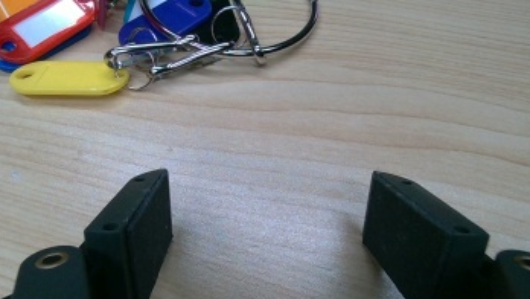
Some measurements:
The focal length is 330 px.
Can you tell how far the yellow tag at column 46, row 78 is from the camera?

13.3 centimetres

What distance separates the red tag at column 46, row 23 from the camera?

14.3 centimetres

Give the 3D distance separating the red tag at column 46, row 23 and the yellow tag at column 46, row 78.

2.9 centimetres

